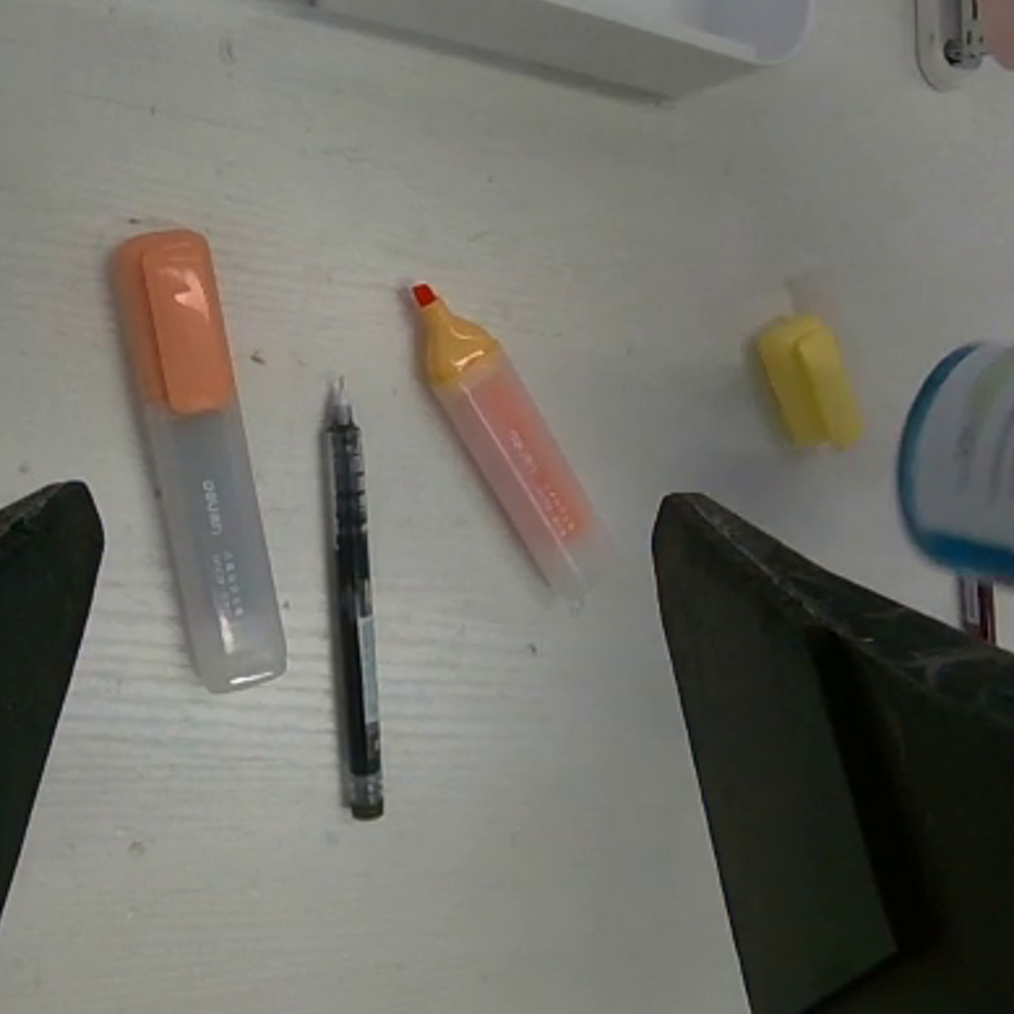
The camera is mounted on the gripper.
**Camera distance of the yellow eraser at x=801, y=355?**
About 32.8 centimeters from the camera.

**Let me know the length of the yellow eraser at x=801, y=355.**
4.5 centimeters.

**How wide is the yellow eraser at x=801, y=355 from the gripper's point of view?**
2.4 centimeters

